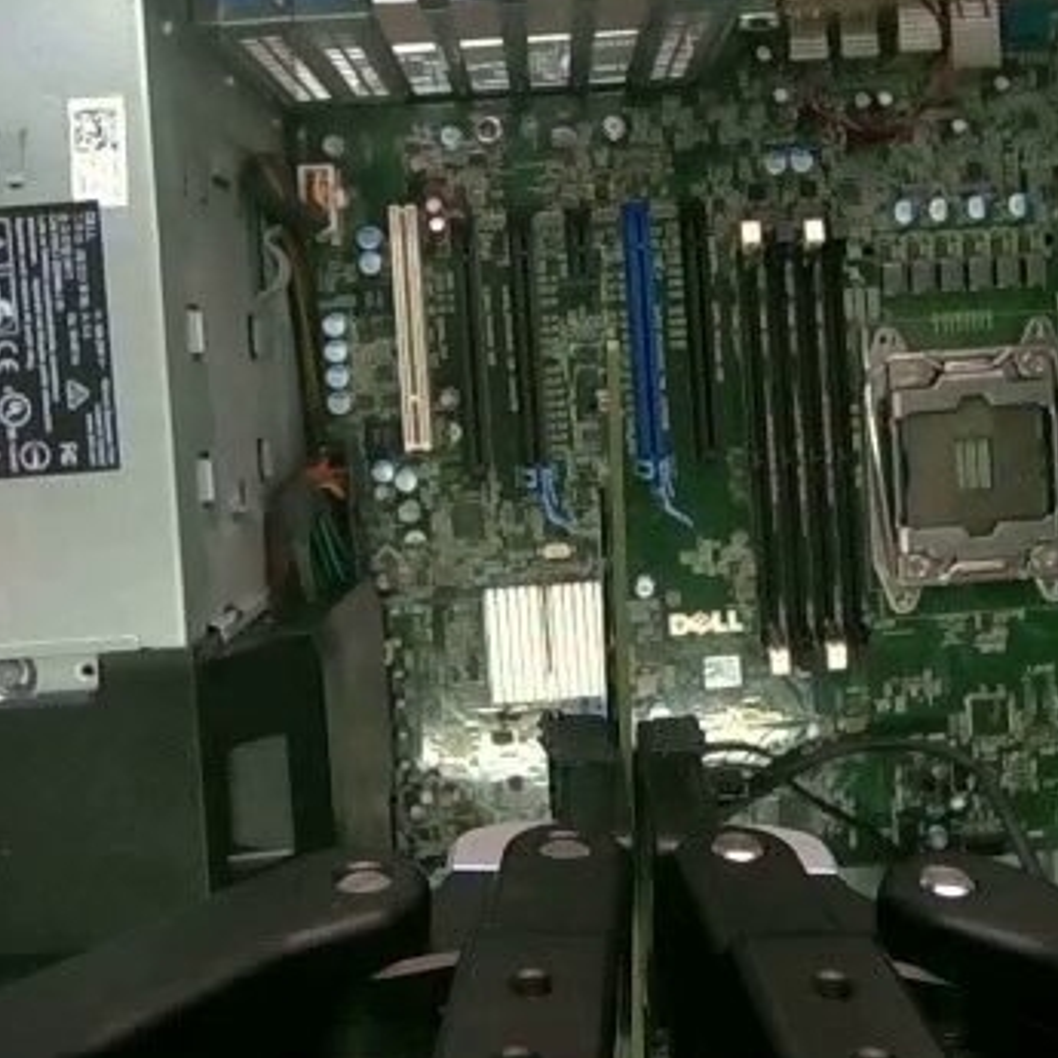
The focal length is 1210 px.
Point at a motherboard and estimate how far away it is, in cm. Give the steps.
Position in the image: (878, 286)
Edge pixels: (734, 50), (800, 743)
Apparent size = sqrt((800 - 734)^2 + (743 - 50)^2) = 696 px
Actual size ≈ 25.3 cm
Distance = focal length * actual size / apparent size = 1210 * 25.3 / 696 = 44.0 cm
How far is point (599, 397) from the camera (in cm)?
43.5
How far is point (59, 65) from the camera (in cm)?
28.5
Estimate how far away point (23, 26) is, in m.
0.285
